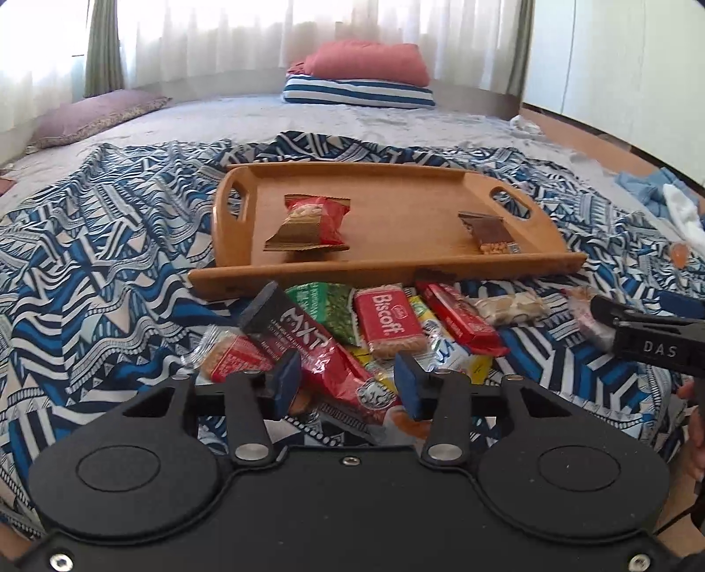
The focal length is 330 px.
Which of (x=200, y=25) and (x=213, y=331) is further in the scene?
(x=200, y=25)

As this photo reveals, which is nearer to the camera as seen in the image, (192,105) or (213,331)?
(213,331)

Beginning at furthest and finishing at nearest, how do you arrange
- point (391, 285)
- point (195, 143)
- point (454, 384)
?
point (195, 143) → point (391, 285) → point (454, 384)

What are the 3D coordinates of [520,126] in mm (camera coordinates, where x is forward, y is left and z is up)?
(1196, -744, 665)

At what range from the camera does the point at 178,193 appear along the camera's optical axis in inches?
14.60

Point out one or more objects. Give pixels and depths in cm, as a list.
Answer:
- red Biscoff packet (388, 324): 19.5 cm
- honey-brown wooden tray (397, 264): 24.1 cm
- green packet (328, 308): 19.6 cm

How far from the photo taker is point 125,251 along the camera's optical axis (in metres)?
0.264

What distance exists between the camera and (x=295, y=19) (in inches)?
49.01

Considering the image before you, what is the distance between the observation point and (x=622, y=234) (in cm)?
37.5

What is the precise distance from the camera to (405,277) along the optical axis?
24.6cm

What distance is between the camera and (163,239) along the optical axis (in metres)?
0.257

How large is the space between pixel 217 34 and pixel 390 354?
5.837ft

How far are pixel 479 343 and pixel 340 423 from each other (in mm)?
95

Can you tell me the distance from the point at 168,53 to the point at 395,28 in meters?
1.190

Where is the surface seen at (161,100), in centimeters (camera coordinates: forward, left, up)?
(125.8, 93.7, 88.2)

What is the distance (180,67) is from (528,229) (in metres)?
1.764

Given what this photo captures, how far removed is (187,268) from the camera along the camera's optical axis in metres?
0.247

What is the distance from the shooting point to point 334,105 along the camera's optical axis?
1.149 metres
